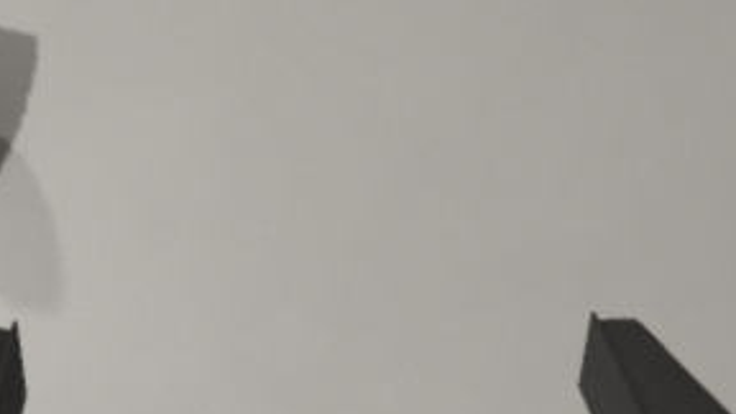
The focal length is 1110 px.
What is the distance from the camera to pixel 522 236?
0.852ft

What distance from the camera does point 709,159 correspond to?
0.254 m

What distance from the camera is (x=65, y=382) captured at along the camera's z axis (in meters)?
0.270

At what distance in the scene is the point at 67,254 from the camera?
0.825 feet

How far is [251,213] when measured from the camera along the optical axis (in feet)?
0.821

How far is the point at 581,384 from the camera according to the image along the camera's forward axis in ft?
0.599
